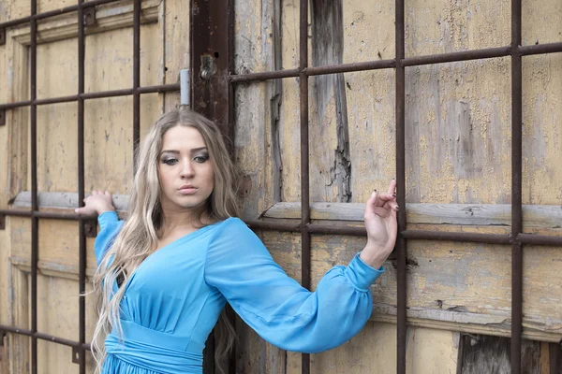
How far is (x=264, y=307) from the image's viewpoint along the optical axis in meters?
1.52

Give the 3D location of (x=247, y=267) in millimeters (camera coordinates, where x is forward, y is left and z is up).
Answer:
(1542, 76, -186)

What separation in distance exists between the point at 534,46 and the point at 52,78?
62.6 inches

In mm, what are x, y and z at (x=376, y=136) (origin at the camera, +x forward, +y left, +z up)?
(1577, -223, 117)

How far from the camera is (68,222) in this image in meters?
2.20

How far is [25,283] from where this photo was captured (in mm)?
2379

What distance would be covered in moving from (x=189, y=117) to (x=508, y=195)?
782 millimetres

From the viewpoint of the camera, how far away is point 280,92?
1.75 metres

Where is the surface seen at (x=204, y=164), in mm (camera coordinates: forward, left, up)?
(1647, 187, 56)

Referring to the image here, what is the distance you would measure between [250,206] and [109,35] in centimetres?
79

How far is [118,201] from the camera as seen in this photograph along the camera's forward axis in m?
2.06

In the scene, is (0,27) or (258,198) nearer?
(258,198)

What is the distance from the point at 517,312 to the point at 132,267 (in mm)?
898

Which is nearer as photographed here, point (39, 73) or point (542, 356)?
point (542, 356)

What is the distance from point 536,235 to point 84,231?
4.52ft

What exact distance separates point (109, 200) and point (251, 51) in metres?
0.66

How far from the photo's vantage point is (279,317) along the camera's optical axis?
1492 mm

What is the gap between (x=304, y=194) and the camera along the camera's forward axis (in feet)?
5.35

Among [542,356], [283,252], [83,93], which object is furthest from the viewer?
[83,93]

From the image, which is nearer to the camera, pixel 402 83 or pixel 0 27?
pixel 402 83

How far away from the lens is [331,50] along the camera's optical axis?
166cm

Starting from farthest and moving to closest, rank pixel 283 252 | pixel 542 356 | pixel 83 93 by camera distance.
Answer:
1. pixel 83 93
2. pixel 283 252
3. pixel 542 356

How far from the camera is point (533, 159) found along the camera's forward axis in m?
1.37
